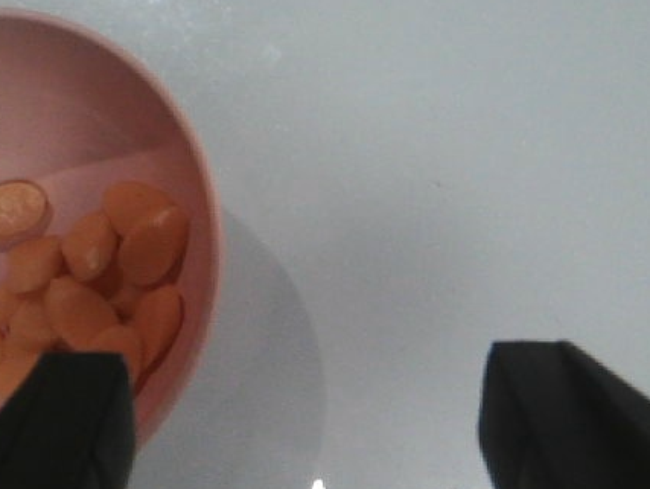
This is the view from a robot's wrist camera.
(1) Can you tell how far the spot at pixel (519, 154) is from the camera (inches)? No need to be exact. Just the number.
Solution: 10
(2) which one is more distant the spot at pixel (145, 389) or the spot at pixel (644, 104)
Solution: spot at pixel (644, 104)
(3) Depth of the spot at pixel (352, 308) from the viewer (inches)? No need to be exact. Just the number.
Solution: 10
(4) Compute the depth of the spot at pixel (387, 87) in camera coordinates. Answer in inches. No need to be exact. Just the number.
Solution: 10
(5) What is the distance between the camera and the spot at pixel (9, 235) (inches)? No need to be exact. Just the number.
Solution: 10
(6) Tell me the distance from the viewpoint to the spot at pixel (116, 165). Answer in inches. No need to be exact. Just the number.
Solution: 10
